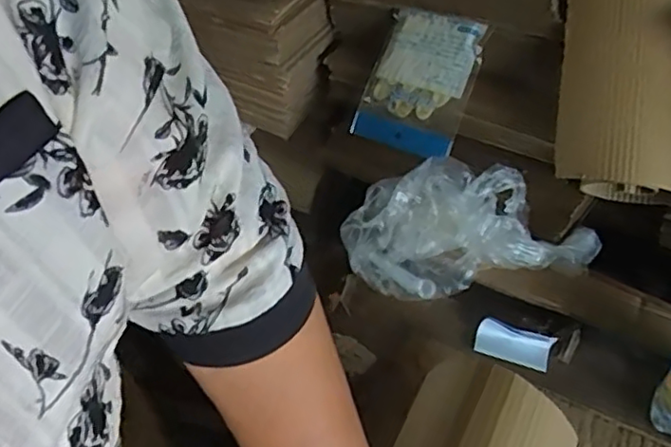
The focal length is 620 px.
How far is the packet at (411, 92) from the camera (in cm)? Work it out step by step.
Edges: (446, 15), (399, 150)
Real span ≈ 18.2 cm
Span in pixels = sqrt((446 - 399)^2 + (150 - 15)^2) = 143 px
Distance = focal length * real span / span in pixels = 620 * 18.2 / 143 = 78.9 cm
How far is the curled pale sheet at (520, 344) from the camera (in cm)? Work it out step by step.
Edges: (475, 332), (550, 355)
Real span ≈ 8.5 cm
Span in pixels = sqrt((550 - 475)^2 + (355 - 332)^2) = 78 px
Distance = focal length * real span / span in pixels = 620 * 8.5 / 78 = 67.6 cm
